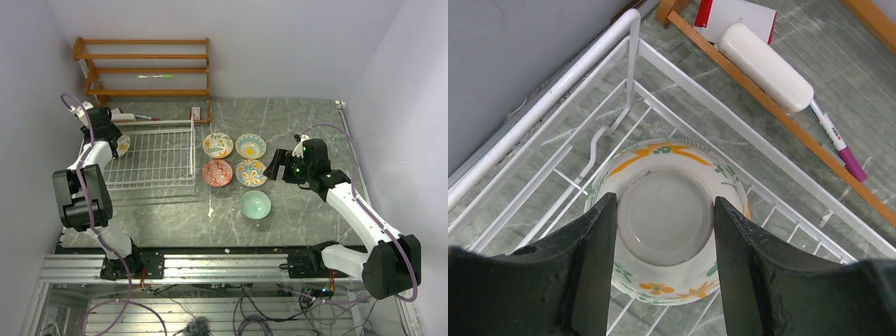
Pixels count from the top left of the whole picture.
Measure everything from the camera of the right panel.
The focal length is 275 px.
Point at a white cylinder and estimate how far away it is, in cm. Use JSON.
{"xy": [766, 66], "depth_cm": 24.8}
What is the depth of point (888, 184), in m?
0.310
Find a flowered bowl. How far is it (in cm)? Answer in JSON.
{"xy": [668, 242], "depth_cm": 14.4}
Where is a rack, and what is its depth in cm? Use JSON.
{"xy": [548, 96], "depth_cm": 11.4}
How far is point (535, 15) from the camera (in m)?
0.195
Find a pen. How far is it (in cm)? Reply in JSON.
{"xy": [840, 144], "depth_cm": 28.8}
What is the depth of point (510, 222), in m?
0.231
